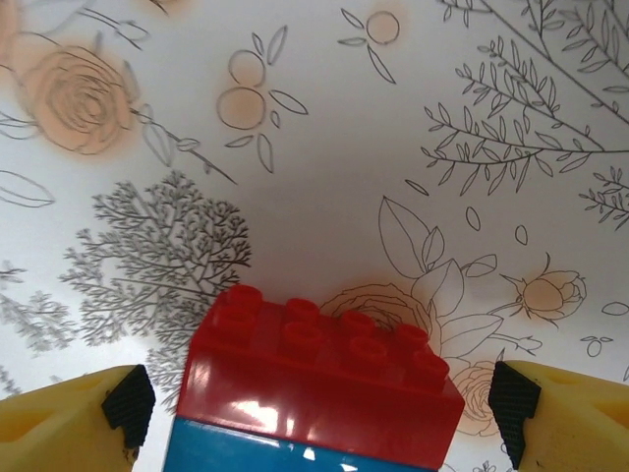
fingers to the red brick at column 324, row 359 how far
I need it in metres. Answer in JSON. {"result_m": 0.007}
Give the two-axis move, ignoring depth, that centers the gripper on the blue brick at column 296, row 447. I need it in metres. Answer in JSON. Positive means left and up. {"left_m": 0.006, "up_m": -0.008}
